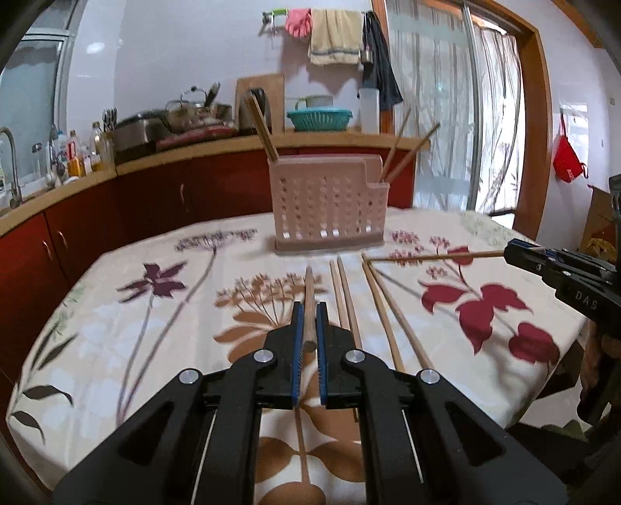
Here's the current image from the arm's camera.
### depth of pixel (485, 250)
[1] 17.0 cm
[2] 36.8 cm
2

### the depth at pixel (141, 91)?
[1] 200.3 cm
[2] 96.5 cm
2

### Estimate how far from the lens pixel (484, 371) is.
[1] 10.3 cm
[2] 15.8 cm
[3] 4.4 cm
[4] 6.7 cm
2

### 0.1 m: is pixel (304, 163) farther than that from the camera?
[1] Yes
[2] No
1

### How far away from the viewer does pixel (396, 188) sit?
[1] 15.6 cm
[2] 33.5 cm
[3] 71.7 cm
3

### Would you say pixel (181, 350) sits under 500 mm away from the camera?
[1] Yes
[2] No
1

